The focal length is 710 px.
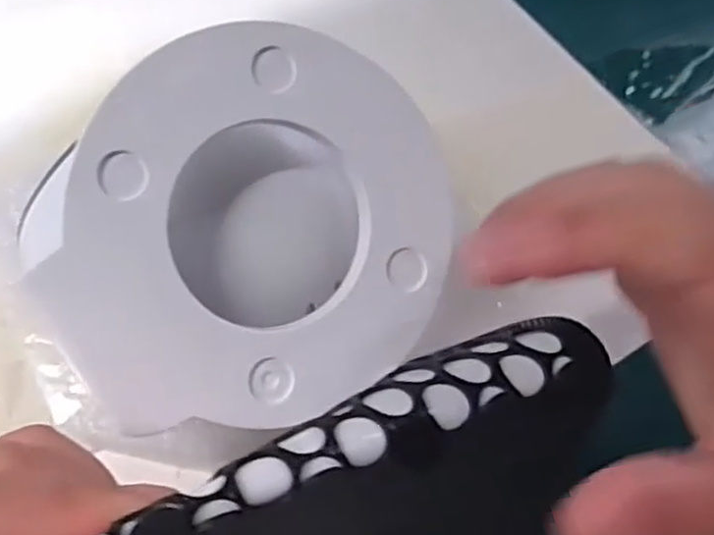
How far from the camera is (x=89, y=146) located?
0.474ft

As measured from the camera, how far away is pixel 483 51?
1.200ft

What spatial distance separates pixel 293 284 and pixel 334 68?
56 mm

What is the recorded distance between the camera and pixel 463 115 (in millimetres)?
362

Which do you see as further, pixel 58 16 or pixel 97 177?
pixel 58 16

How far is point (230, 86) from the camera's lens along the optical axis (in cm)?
15.7

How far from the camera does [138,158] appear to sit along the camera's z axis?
14.9 cm

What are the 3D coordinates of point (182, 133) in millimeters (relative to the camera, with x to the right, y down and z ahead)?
(-39, -30, 153)

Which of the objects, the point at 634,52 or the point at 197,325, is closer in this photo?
the point at 197,325

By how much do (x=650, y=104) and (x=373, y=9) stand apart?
142 mm

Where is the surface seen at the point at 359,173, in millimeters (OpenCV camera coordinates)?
(0, -23, 173)

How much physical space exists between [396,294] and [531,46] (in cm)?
23.6

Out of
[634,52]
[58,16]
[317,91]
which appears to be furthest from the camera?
[634,52]

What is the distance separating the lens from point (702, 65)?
37.3cm

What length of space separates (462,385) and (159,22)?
10.40 inches

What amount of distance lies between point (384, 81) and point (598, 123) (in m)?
0.213

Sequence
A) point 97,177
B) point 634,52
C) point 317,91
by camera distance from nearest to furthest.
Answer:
point 97,177, point 317,91, point 634,52

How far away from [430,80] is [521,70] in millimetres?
44

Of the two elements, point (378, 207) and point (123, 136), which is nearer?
point (123, 136)

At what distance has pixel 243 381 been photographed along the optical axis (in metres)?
0.163

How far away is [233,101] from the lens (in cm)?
15.8

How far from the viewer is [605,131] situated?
353 mm

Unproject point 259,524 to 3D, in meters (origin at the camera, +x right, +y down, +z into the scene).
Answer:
(-0.039, 0.100, 0.278)
